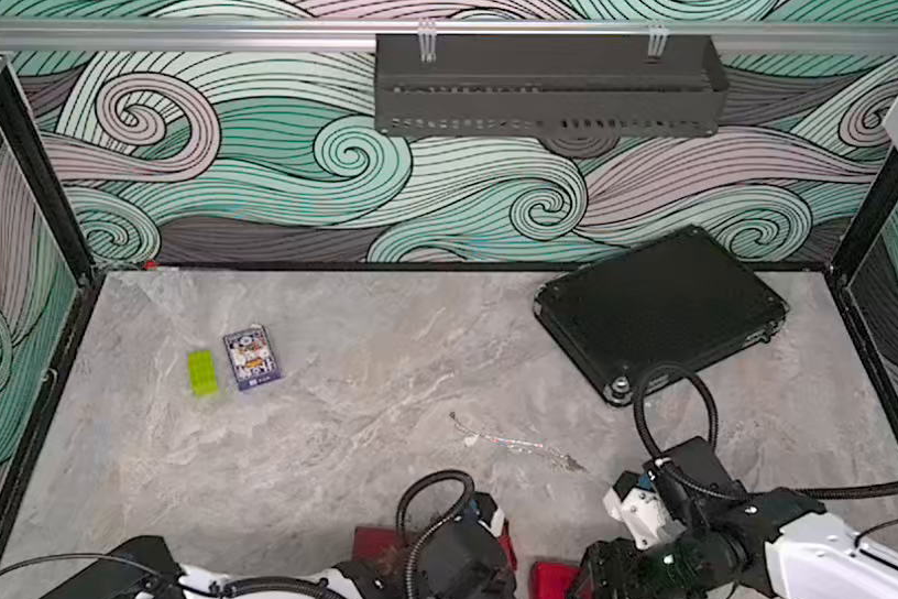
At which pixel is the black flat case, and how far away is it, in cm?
(637, 341), 108.4 cm
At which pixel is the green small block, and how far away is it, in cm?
(204, 376), 108.7 cm
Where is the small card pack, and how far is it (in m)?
(252, 357), 1.104 m
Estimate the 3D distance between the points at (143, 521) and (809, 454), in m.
0.838
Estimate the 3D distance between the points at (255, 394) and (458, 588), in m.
0.498
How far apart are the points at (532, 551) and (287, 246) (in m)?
0.601
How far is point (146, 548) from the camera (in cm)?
49.2
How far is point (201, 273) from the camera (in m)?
1.243
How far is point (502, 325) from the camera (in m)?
1.169
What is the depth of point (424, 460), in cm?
101.2
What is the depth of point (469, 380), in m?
1.102
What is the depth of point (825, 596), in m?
0.571
